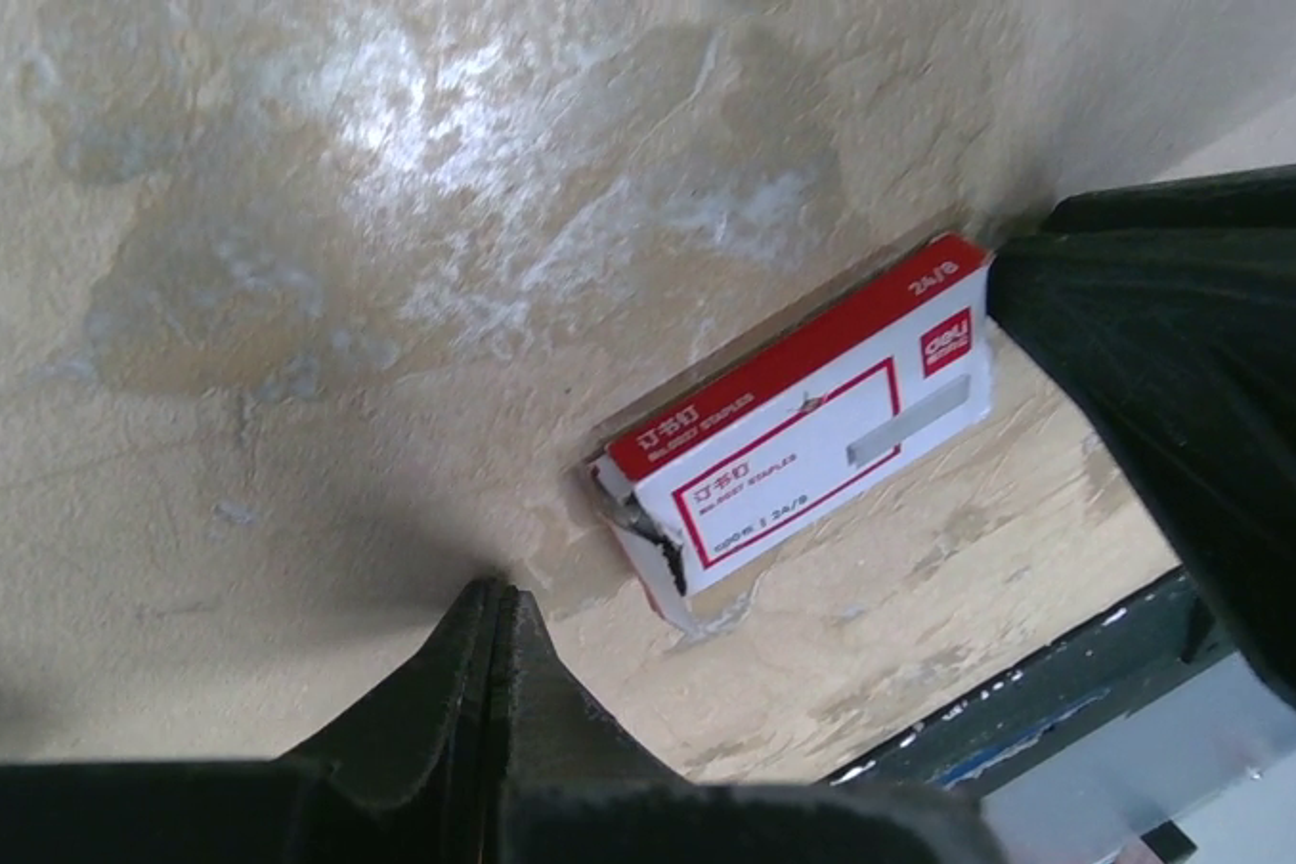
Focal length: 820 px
The length of the red-and-white box is what? No need to be exact.
At its longest, the red-and-white box measures roughly 73 millimetres.
